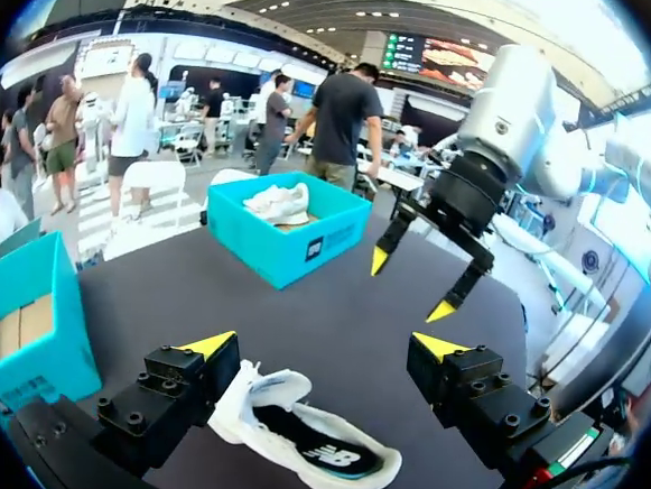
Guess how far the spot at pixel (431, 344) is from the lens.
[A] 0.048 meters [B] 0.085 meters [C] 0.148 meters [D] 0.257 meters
[B]
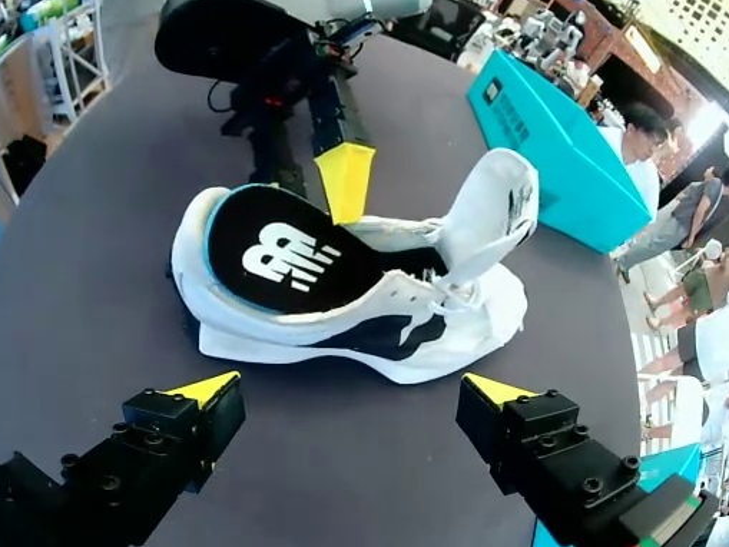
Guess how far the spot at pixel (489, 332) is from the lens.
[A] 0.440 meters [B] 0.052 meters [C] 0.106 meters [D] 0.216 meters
[D]
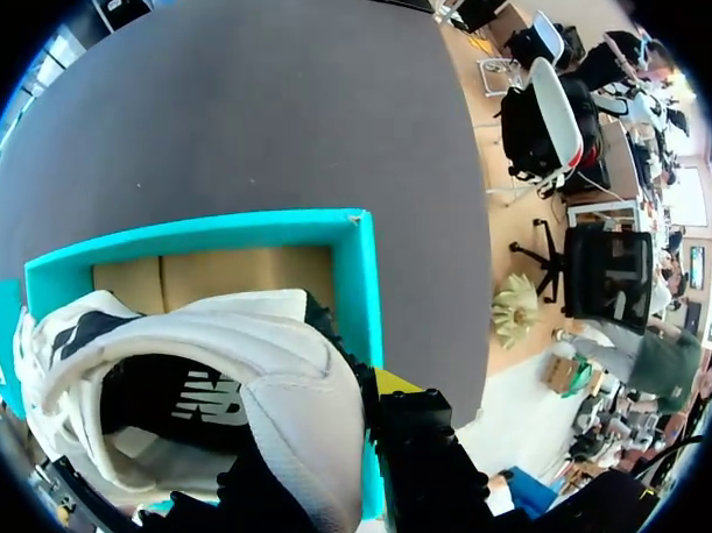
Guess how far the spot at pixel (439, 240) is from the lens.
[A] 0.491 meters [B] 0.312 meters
[B]
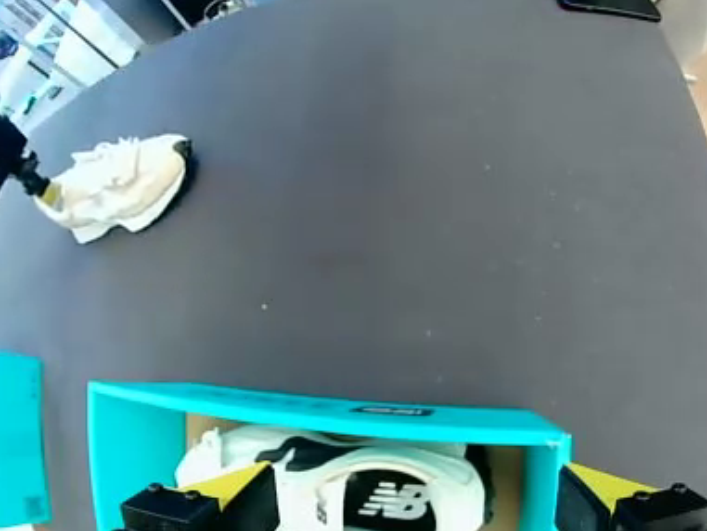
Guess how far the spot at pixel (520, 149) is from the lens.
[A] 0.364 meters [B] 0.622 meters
[A]
